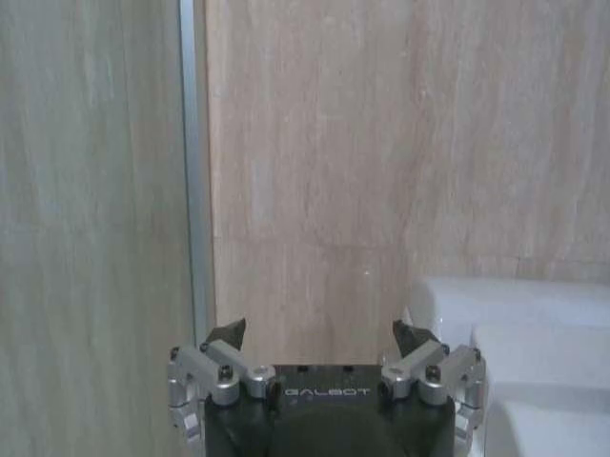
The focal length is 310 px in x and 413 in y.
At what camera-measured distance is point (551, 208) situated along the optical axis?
1.775ft

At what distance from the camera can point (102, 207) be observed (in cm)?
61.3

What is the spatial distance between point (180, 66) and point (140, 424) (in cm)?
55.4

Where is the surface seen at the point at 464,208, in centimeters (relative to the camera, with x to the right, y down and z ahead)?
(27.9, -3.6, 55.2)

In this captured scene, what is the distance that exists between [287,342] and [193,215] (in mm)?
255

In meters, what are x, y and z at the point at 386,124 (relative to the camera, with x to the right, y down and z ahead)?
(0.136, -0.145, 0.543)

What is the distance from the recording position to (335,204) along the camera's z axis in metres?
0.571

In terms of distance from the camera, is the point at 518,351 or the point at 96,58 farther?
the point at 96,58

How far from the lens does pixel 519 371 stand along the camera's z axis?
1.026 ft

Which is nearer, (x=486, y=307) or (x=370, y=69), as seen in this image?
(x=486, y=307)

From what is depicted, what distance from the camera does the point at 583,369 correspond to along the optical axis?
0.311m

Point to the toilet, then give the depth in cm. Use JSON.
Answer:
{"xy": [515, 361], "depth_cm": 32.3}

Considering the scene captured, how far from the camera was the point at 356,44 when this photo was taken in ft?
1.746

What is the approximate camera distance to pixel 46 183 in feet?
2.033

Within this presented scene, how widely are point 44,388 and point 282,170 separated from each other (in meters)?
0.642

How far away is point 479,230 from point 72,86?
77.6 centimetres

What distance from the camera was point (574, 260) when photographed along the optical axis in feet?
1.809

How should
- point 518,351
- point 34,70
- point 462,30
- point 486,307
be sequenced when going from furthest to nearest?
point 34,70, point 462,30, point 486,307, point 518,351
